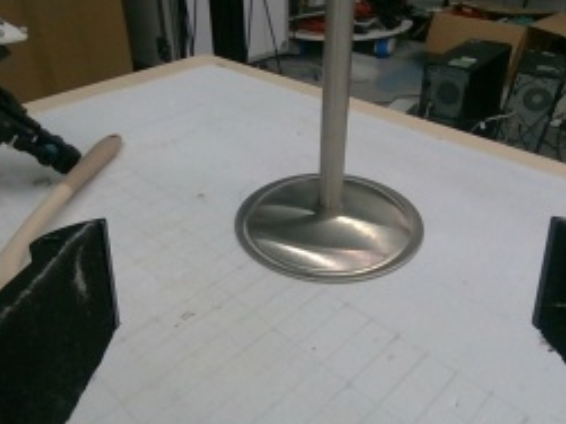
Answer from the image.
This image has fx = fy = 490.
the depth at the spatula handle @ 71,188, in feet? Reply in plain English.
The range from the camera to the spatula handle @ 71,188 is 1.4 ft.
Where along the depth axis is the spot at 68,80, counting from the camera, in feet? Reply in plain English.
The spot at 68,80 sits 6.5 ft from the camera.
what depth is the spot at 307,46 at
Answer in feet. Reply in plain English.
The spot at 307,46 sits 9.9 ft from the camera.
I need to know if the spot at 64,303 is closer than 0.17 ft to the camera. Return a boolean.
false
